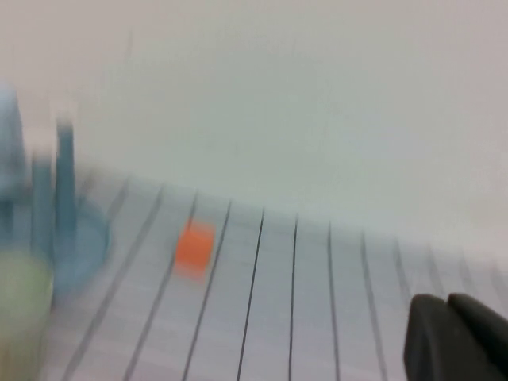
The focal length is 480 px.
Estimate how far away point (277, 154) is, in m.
0.649
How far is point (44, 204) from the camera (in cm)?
45.5
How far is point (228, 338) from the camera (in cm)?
47.6
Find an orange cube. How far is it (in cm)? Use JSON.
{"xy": [194, 246], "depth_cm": 53.6}
